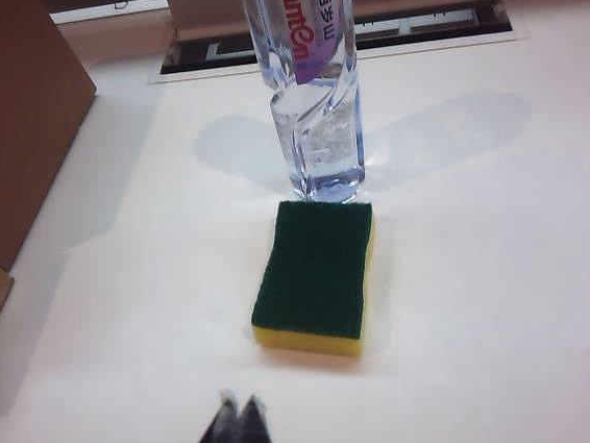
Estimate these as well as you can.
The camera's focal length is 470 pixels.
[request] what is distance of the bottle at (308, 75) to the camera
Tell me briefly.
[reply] Close to 11.0 inches.
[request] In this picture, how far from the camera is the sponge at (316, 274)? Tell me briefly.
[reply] Estimated at 12.3 inches.
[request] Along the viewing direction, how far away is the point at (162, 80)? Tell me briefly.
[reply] Depth: 20.4 inches.
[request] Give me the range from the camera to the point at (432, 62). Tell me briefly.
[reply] Estimated at 18.1 inches.
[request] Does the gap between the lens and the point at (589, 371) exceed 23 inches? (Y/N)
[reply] N
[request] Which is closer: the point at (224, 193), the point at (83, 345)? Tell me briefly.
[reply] The point at (83, 345) is closest.
